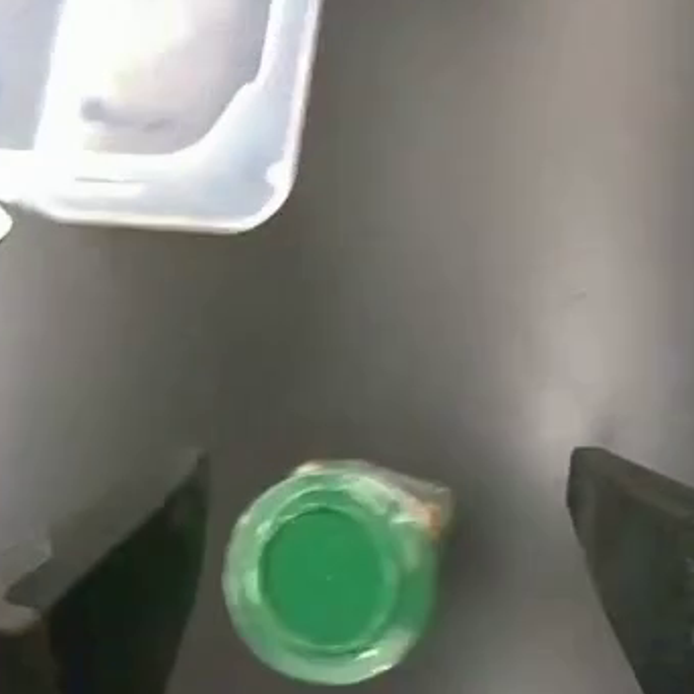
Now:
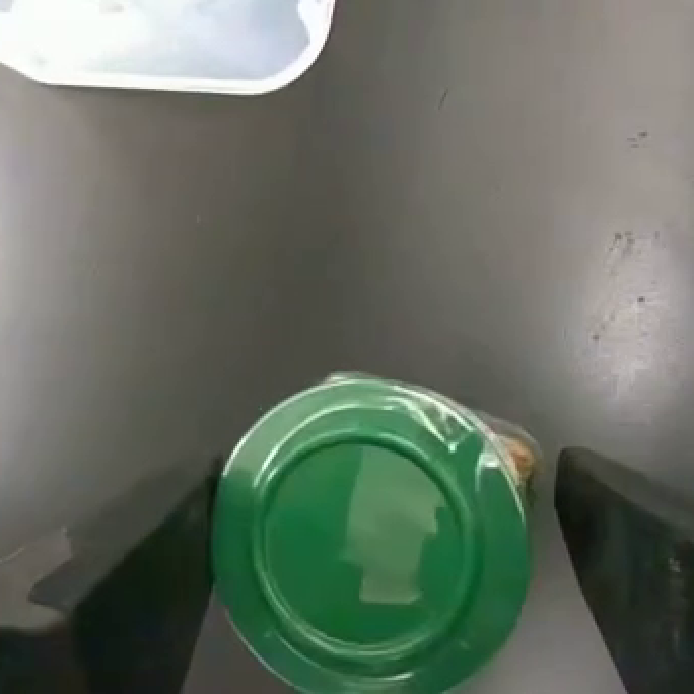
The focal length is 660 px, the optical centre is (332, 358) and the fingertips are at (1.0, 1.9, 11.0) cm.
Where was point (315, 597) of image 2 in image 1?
[301, 613]
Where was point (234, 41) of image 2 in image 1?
[217, 196]
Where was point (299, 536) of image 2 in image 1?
[293, 574]
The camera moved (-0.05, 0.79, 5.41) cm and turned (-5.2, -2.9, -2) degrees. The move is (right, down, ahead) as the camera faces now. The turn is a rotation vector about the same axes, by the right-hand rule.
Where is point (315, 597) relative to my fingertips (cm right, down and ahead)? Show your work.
Same point in image 1: (301, 613)
Lens distortion: small
Corrected for the turn = (301, 613) rotated by (5.2, 2.9, 2) degrees = (327, 545)
Shift in y = 545 - 597 = -52 px
Pixels from centre = 545 - 358 = 187 px
Depth = (focal length × move down - pixels from centre × move ahead) / shift = (660 × 0.79 - 187 × 5.41) / (-52) = (521.4 - 1011.67) / (-52) = -490.27 / (-52) = 9.4 cm
Right of the camera = (x - centre x) × depth / focal length = (315 - 332) × 9.4 / 660 = -0.2 cm
Down from the camera = (y - centre y) × depth / focal length = (597 - 358) × 9.4 / 660 = 3.4 cm
Offset = (right, down, depth) - fingertips = (-0.2, 3.4, 9.4) - (1.0, 1.9, 11.0) = (-1.2, 1.5, -1.6) cm
Between the fingers? yes
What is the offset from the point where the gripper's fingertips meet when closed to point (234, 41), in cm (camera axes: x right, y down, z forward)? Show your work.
Same point in image 1: (217, 196)
Lens distortion: small
Corrected for the turn = (217, 196) rotated by (5.2, 2.9, 2) degrees = (255, 129)
Shift in y = 129 - 41 = 88 px
Pixels from centre = 129 - 358 = -229 px
Depth = (focal length × move down - pixels from centre × move ahead) / shift = (660 × 0.79 - (-229) × 5.41) / 88 = (521.4 - (-1238.89)) / 88 = 1760.29 / 88 = 20.0 cm
Right of the camera = (x - centre x) × depth / focal length = (234 - 332) × 20.0 / 660 = -3.0 cm
Down from the camera = (y - centre y) × depth / focal length = (41 - 358) × 20.0 / 660 = -9.6 cm
Offset = (right, down, depth) - fingertips = (-3.0, -9.6, 20.0) - (1.0, 1.9, 11.0) = (-4.0, -11.5, 9.0) cm
Between the fingers? no
